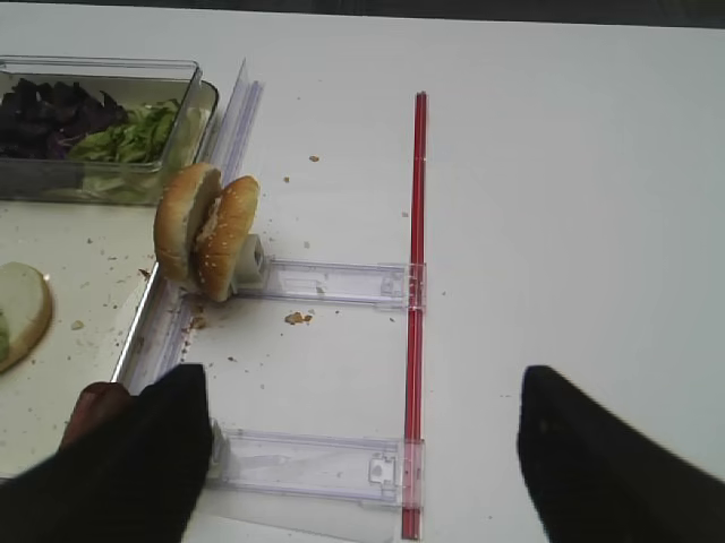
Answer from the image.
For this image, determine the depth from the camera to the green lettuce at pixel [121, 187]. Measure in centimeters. 44.4 cm
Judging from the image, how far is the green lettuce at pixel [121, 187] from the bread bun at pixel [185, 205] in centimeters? 13.8 cm
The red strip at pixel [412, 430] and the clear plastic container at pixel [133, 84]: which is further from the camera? The clear plastic container
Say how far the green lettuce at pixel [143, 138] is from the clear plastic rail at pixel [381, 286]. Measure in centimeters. 23.7 cm
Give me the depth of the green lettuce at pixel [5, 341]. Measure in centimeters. 36.5 cm
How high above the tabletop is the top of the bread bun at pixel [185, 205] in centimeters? 9.3 cm
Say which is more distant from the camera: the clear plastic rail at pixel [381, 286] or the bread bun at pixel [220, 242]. The clear plastic rail
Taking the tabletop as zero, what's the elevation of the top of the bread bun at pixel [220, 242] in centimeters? 8.5 cm
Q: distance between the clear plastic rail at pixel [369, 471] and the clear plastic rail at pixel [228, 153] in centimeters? 30.4 cm
